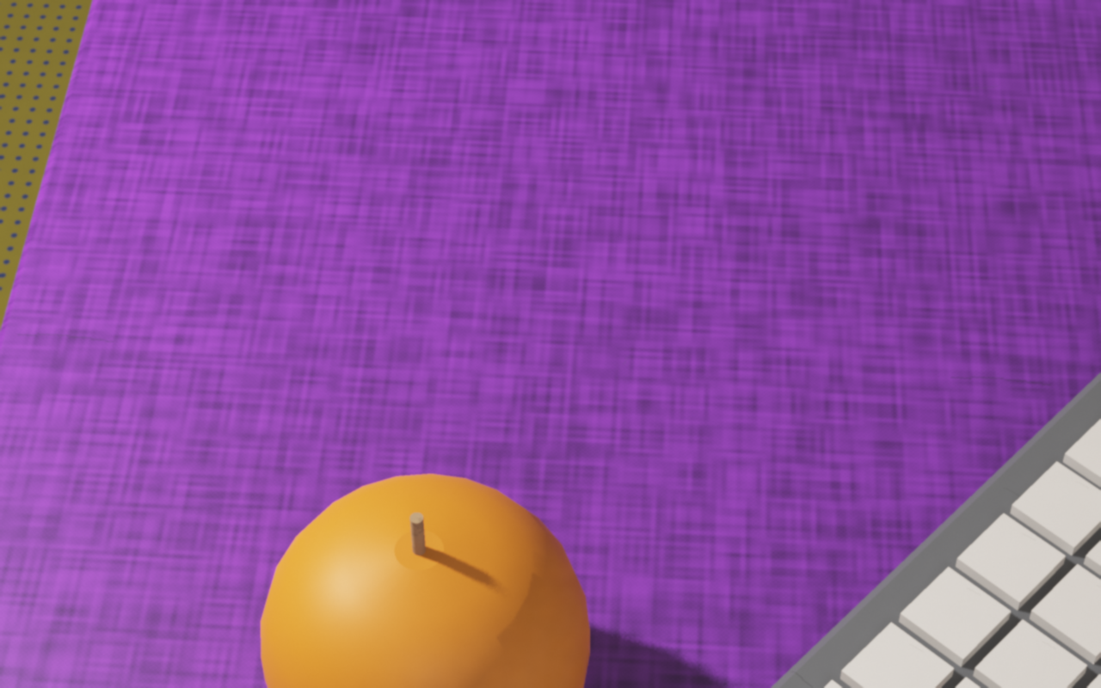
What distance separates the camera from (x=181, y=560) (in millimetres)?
521

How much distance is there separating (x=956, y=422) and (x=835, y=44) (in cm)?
12.7

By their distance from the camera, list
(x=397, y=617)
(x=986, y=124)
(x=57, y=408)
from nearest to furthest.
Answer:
1. (x=397, y=617)
2. (x=57, y=408)
3. (x=986, y=124)

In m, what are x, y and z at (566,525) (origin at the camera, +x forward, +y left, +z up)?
(0.527, -0.003, -0.040)

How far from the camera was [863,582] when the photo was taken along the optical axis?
0.516m

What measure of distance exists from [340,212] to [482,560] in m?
0.161

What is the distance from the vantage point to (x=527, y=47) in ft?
2.054

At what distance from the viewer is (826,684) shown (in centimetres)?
48.3

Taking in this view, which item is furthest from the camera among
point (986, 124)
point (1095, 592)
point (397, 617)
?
point (986, 124)

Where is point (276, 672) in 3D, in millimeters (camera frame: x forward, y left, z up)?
(456, 52, -62)

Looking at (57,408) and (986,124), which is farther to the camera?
(986,124)

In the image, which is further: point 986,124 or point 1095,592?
point 986,124

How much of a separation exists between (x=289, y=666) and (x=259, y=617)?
61 millimetres

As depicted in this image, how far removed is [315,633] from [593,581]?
8.7cm

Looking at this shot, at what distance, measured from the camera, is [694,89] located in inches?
24.24

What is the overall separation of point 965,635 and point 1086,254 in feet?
0.425

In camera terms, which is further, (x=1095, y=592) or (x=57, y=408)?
(x=57, y=408)

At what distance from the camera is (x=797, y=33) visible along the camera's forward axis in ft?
2.064

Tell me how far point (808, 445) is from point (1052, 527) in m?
0.062

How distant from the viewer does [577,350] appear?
0.559 meters

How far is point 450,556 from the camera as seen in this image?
0.449m

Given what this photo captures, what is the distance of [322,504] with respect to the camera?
1.740 feet

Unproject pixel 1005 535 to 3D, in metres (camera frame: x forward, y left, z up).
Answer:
(0.503, -0.096, -0.040)
